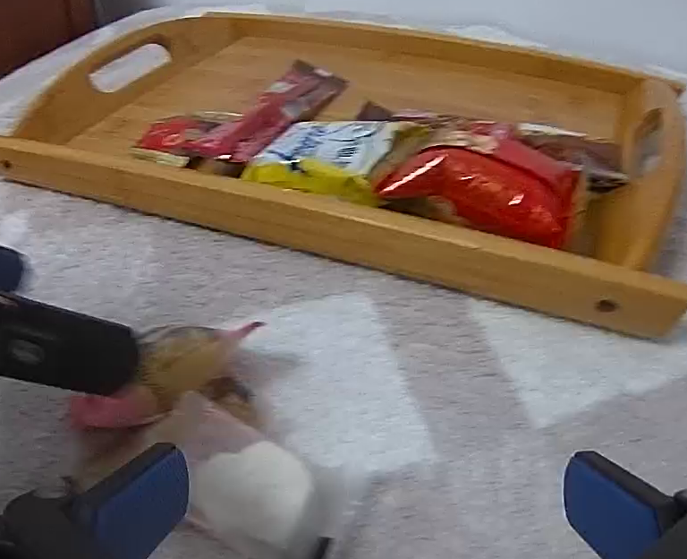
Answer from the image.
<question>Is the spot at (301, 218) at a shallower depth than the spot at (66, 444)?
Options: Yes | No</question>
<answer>No</answer>
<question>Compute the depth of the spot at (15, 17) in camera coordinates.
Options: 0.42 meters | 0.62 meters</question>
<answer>0.62 meters</answer>
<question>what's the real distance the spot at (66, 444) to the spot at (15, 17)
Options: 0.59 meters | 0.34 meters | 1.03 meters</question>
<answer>0.59 meters</answer>
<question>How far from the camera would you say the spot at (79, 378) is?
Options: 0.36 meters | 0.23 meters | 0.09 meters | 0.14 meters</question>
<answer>0.14 meters</answer>
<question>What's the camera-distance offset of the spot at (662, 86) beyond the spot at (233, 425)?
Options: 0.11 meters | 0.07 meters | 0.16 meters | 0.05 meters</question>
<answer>0.16 meters</answer>
